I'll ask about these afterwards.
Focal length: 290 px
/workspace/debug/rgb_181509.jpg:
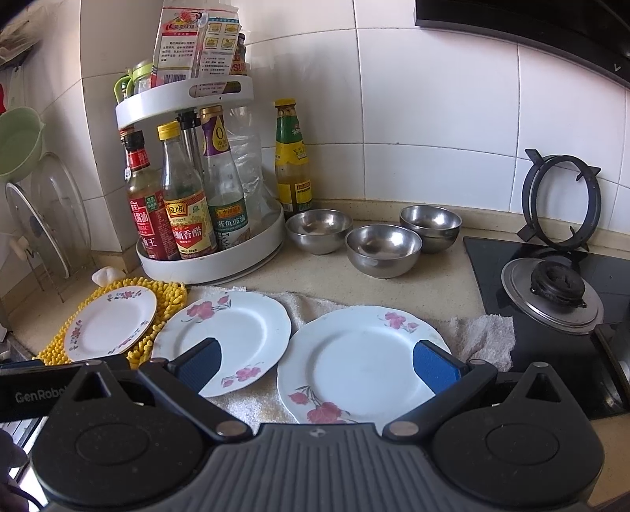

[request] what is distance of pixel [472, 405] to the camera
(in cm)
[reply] Approx. 6.8 centimeters.
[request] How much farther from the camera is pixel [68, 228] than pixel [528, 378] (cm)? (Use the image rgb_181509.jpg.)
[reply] Approx. 36.2 centimeters.
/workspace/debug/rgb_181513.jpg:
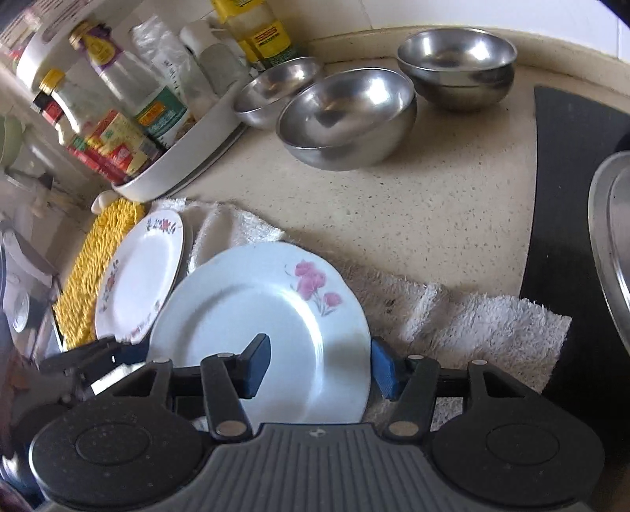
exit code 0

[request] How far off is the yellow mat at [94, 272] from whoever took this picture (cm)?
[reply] Approx. 37.0 centimeters.
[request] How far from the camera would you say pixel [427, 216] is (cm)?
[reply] Approx. 19.0 centimeters.
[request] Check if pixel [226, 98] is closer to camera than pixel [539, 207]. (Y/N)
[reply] N.
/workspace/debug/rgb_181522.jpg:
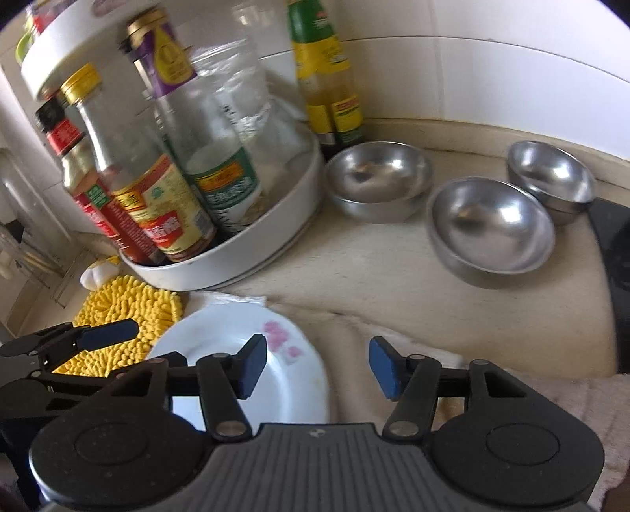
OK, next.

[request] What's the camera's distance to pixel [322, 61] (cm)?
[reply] Approx. 26.3 centimeters.
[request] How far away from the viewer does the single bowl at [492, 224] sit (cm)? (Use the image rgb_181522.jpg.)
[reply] Approx. 23.3 centimeters.
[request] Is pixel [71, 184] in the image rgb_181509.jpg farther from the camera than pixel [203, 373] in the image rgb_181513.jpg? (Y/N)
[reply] Y.
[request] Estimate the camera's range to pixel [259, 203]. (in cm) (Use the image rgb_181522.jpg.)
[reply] Approx. 28.5 centimeters.
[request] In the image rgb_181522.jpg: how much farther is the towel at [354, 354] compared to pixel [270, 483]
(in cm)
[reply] Approx. 17.7 centimeters.
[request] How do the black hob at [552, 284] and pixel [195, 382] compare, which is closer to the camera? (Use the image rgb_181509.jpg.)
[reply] Pixel [195, 382].
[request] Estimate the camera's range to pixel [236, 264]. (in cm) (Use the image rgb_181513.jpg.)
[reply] Approx. 18.8 centimeters.
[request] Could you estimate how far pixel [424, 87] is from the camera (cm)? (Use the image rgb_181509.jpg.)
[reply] Approx. 45.4 centimeters.
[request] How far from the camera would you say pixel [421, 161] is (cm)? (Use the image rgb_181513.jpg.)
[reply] Approx. 21.3 centimeters.
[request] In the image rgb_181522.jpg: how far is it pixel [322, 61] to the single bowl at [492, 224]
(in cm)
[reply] Approx. 24.6 centimeters.
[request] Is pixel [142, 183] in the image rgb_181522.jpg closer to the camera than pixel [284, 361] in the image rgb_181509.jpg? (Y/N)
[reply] Y.
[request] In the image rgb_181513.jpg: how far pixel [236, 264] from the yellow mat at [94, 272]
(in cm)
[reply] Approx. 35.0 centimeters.
